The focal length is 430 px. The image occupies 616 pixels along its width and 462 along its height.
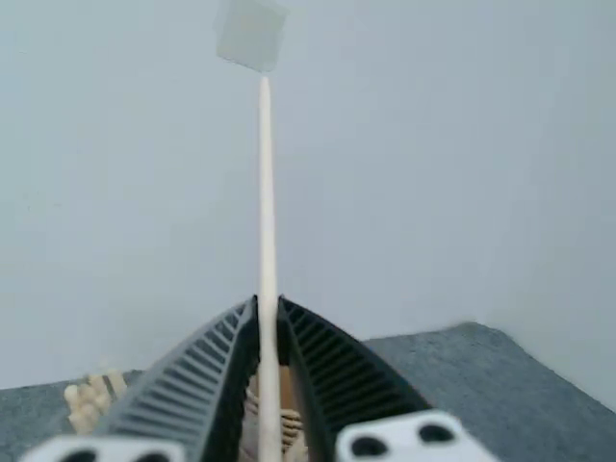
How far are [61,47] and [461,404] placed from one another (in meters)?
0.54

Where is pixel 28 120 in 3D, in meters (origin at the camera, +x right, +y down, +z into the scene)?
(-0.241, -0.101, 0.379)

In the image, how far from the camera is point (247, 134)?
0.45 meters

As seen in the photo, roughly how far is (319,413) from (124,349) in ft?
1.42

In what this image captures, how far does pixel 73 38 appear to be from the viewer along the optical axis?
0.37 m

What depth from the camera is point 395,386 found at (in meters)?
0.09

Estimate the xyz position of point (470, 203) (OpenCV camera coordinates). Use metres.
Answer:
(0.238, -0.047, 0.626)

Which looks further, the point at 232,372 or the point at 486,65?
the point at 486,65

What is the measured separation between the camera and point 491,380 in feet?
1.75

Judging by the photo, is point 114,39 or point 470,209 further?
point 470,209

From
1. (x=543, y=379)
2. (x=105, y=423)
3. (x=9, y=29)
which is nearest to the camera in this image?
(x=105, y=423)

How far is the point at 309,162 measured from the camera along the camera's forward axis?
50.0cm

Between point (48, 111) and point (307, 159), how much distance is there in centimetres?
25.7

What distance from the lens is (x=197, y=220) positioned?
0.45 m

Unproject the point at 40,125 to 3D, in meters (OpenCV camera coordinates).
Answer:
(-0.232, -0.097, 0.383)

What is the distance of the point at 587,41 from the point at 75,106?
2.124ft

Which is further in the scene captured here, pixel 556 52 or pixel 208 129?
pixel 556 52

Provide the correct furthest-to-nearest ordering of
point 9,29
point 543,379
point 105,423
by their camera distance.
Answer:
point 543,379
point 9,29
point 105,423

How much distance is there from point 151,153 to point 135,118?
1.34 inches

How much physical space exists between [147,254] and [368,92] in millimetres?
309

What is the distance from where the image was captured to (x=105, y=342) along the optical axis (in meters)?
0.45

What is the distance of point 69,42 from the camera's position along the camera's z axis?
37.0 cm

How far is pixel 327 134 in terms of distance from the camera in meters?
0.50
